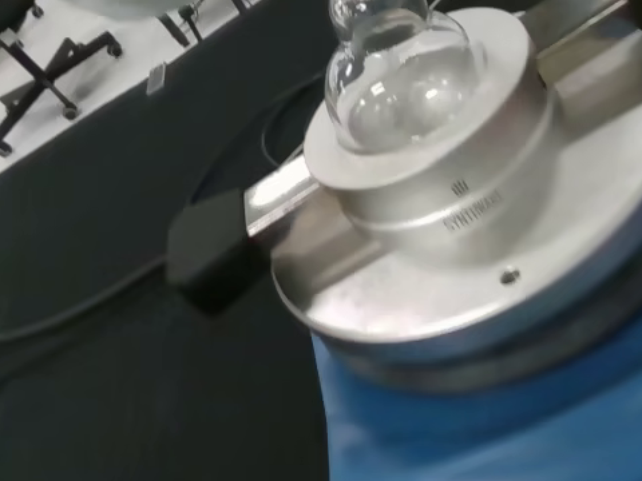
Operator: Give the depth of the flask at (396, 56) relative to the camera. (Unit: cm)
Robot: 23.1 cm
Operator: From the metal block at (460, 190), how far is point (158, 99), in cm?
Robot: 52.5 cm
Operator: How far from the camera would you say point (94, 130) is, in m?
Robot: 0.742 m
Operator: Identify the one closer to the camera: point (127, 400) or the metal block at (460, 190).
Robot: the metal block at (460, 190)
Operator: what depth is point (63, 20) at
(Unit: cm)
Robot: 436.2 cm
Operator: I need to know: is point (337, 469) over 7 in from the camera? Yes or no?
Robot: yes
